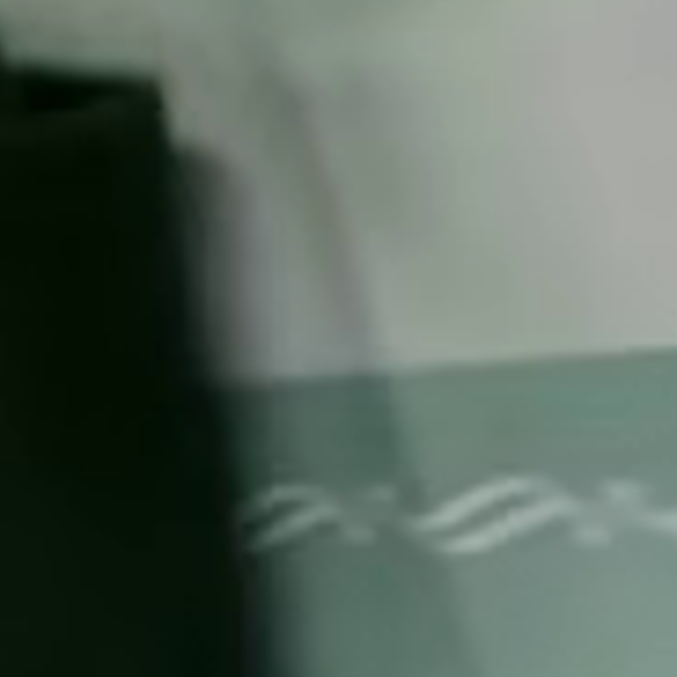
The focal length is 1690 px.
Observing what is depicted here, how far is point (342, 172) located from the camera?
0.201 meters

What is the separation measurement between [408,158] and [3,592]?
0.086 m

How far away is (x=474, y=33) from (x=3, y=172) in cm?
6.3

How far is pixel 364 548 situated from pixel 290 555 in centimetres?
1.4

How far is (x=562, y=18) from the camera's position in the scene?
17.7cm

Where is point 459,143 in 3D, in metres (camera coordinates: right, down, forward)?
(0.014, -0.022, 0.190)

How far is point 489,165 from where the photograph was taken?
188 mm

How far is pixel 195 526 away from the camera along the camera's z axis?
0.752 feet

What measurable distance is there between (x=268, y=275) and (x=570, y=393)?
4.4cm

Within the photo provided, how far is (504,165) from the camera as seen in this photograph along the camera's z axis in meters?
0.187

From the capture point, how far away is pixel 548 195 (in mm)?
185

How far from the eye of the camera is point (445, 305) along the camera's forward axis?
0.199m

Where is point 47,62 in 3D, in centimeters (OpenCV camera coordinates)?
(-3.8, -3.6, 22.5)

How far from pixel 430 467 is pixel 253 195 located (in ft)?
0.132

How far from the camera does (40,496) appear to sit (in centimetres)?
22.5

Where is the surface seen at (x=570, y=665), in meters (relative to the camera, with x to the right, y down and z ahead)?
(0.029, 0.040, 0.205)

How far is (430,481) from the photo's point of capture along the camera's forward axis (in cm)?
21.0

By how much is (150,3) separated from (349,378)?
0.171 feet
